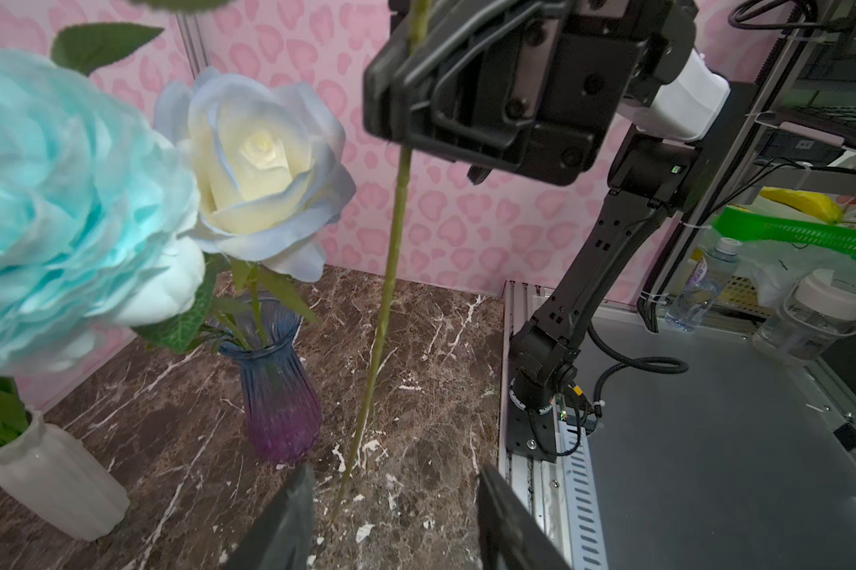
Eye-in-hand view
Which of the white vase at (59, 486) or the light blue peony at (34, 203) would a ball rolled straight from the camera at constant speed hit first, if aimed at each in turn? The light blue peony.
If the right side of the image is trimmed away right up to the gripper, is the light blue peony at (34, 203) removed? No.
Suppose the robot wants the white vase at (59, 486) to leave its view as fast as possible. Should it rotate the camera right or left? Right.
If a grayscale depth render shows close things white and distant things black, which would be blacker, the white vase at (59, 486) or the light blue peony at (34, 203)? The white vase.
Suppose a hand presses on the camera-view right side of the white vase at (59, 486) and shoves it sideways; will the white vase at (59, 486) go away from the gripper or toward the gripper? Away from the gripper.
